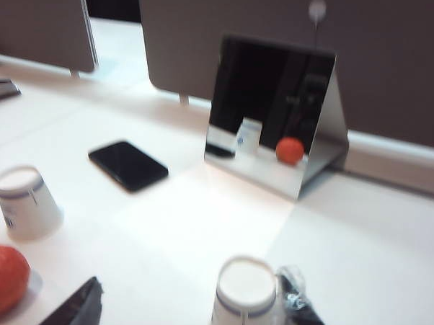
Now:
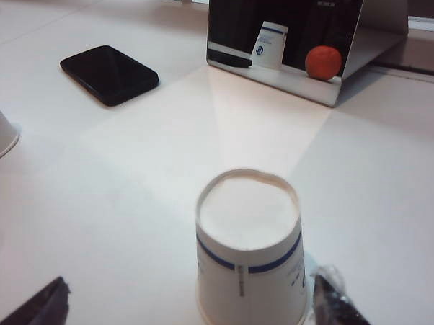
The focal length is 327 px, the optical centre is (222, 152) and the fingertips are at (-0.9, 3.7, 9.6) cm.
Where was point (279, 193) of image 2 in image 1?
[264, 272]
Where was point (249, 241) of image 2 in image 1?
[248, 299]
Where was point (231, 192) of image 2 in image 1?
[238, 270]
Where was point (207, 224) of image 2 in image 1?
[224, 288]
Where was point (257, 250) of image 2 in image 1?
[253, 303]
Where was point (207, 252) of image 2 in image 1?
[223, 305]
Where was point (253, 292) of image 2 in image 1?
out of view
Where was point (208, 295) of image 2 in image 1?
out of view
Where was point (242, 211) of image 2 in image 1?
[244, 281]
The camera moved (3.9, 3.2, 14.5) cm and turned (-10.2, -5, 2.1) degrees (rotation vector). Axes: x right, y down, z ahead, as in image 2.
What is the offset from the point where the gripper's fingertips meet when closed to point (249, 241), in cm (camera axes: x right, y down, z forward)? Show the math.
Match in image 1: (248, 299)
Lens distortion: small
With the camera's turn undone = (248, 299) rotated by (10.2, 5, -2.1) degrees = (279, 233)
Shift in x = 279 - 249 = 30 px
Pixels from centre = 279 - 222 = 57 px
Depth = (focal length * move right - pixels from centre * move ahead) / shift = (327 * 3.9 - 57 * 14.5) / 30 = (1275.3 - 826.5) / 30 = 448.8 / 30 = 15.0 cm
Right of the camera = (x - centre x) * depth / focal length = (249 - 222) * 15.0 / 327 = 1.2 cm
Down from the camera = (y - centre y) * depth / focal length = (241 - 152) * 15.0 / 327 = 4.1 cm
Offset = (right, down, depth) - fingertips = (1.2, 4.1, 15.0) - (-0.9, 3.7, 9.6) = (2.1, 0.4, 5.4) cm
Between the fingers? no
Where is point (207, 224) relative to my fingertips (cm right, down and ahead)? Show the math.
Match in image 1: (224, 288)
Lens distortion: small
With the camera's turn undone = (224, 288) rotated by (10.2, 5, -2.1) degrees = (256, 224)
Shift in x = 256 - 207 = 49 px
Pixels from centre = 256 - 222 = 34 px
Depth = (focal length * move right - pixels from centre * move ahead) / shift = (327 * 3.9 - 34 * 14.5) / 49 = (1275.3 - 493) / 49 = 782.3 / 49 = 16.0 cm
Right of the camera = (x - centre x) * depth / focal length = (207 - 222) * 16.0 / 327 = -0.7 cm
Down from the camera = (y - centre y) * depth / focal length = (224 - 152) * 16.0 / 327 = 3.5 cm
Offset = (right, down, depth) - fingertips = (-0.7, 3.5, 16.0) - (-0.9, 3.7, 9.6) = (0.2, -0.2, 6.4) cm
Between the fingers? no
